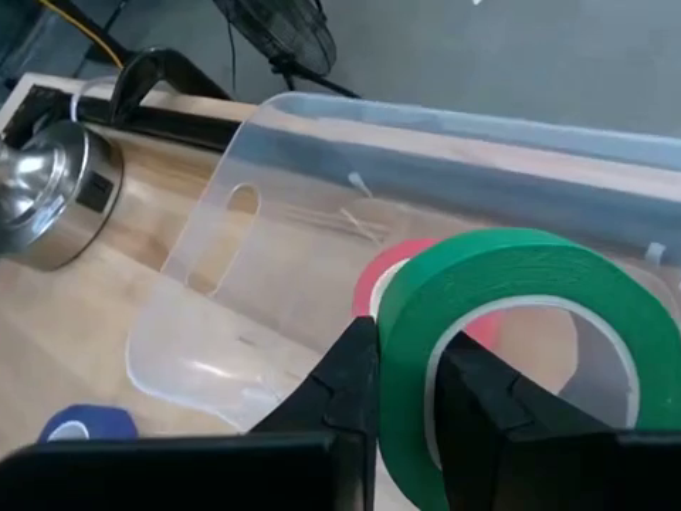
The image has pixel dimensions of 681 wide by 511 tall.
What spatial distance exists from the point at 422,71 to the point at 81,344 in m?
1.344

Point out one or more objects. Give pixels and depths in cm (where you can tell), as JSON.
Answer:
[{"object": "clear plastic bin", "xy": [256, 356]}, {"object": "green tape roll", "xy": [531, 341], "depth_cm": 19.5}]

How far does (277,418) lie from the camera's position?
2.46 inches

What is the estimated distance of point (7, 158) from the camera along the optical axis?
1.174 ft

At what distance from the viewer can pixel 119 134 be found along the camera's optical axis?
0.406 metres

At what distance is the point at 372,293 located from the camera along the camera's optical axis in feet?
0.680

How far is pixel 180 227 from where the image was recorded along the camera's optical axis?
0.333 meters

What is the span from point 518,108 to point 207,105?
3.538ft

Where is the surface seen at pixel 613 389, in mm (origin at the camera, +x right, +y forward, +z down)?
(57, 92, 28)

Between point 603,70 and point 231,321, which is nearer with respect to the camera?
point 231,321

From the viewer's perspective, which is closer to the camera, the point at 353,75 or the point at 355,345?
the point at 355,345

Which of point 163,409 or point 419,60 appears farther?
point 419,60

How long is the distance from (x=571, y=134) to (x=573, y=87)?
1216 mm

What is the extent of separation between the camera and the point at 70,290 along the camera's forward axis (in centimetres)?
36.6

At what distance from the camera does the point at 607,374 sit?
0.308 feet

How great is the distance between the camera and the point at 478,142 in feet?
0.630

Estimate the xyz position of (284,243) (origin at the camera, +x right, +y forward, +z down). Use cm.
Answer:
(-3.4, 28.2, -0.7)

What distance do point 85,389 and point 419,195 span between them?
25.8 cm
